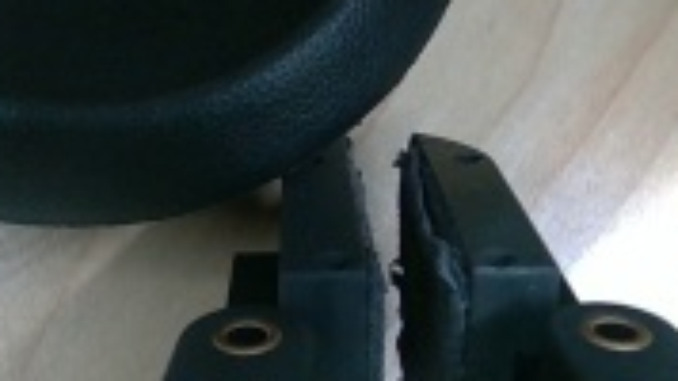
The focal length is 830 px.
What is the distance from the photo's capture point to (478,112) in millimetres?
126

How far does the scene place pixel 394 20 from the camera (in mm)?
82

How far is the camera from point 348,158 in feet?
0.325

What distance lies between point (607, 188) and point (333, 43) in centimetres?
6.5

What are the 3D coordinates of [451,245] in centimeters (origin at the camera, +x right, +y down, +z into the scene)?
(1.1, 0.6, 8.2)

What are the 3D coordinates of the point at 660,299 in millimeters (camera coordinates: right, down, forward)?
(49, 16, 125)

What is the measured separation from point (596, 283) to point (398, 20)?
6.1 cm

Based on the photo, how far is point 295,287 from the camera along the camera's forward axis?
77mm

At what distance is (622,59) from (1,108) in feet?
0.312

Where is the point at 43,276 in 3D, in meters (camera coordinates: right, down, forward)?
(-0.041, 0.012, 0.113)

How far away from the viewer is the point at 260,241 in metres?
0.113

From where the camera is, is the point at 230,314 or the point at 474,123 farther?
the point at 474,123

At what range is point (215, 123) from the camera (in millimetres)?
76

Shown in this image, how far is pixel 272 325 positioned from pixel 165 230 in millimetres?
47

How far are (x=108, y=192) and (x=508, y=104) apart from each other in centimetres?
7.0

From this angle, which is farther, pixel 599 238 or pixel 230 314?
pixel 599 238

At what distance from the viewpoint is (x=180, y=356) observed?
7.0 centimetres

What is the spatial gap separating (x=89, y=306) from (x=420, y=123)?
0.054m

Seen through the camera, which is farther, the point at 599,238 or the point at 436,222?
the point at 599,238

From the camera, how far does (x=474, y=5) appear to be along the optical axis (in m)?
0.128

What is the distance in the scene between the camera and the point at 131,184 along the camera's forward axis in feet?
0.252
